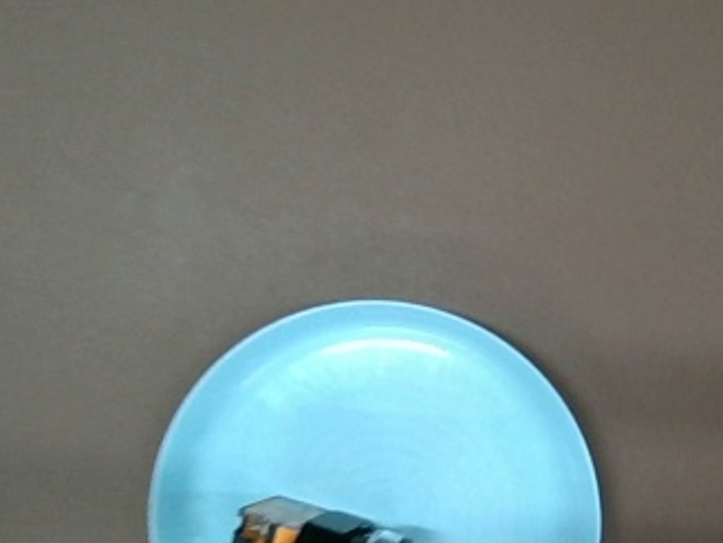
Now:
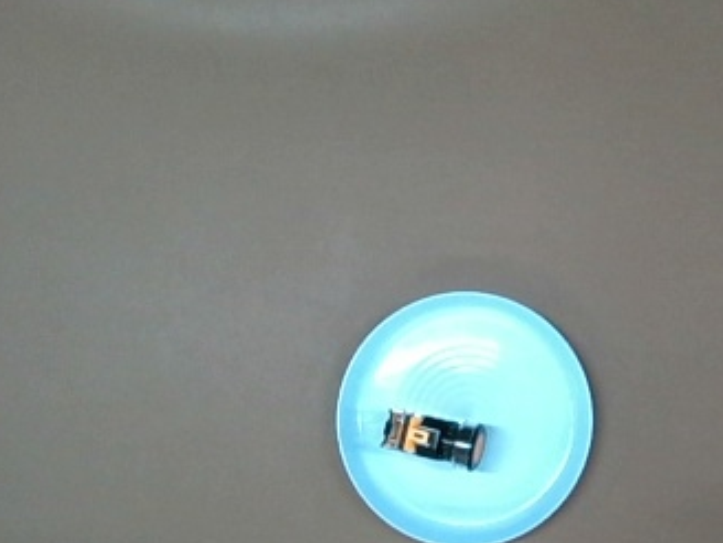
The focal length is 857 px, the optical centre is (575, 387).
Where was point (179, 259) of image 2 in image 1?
out of view
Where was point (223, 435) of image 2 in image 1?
out of view
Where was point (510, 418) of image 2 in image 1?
[460, 517]
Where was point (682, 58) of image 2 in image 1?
out of view
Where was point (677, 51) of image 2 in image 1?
out of view
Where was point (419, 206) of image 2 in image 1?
[310, 136]
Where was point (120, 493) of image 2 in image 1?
out of view
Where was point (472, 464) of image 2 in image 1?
out of view
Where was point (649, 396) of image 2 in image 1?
[697, 488]
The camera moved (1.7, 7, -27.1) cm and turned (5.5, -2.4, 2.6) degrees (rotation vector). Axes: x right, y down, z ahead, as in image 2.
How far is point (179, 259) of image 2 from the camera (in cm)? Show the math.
Match in image 1: out of view, so can't triangulate
Estimated depth ~ 64.1 cm
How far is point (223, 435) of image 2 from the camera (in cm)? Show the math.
Match in image 1: out of view, so can't triangulate
Estimated depth ~ 63.7 cm
